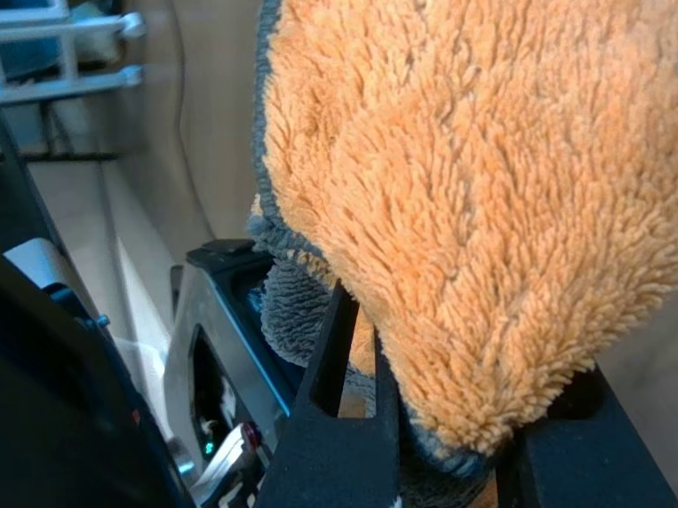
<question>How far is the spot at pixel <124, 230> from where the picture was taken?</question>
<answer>Around 192.4cm.</answer>
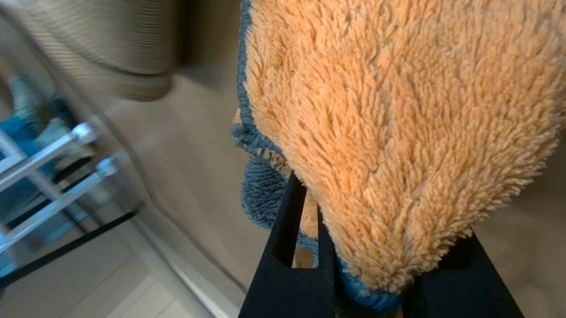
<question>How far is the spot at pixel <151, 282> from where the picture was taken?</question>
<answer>Around 196.9cm.</answer>
